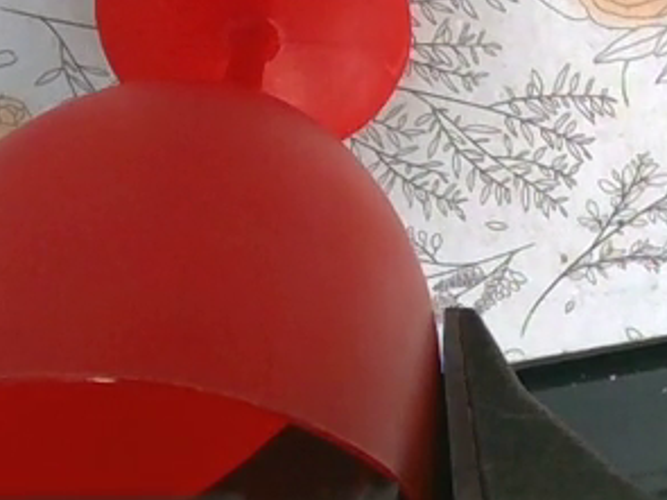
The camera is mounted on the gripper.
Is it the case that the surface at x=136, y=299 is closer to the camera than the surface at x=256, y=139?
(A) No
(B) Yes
B

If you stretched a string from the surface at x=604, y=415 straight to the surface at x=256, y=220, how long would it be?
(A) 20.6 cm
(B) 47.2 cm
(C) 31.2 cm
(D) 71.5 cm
A

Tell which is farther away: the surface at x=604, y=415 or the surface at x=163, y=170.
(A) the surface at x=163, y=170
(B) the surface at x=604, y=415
B

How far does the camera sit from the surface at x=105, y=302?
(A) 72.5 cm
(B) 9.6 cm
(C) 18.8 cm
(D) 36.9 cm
B

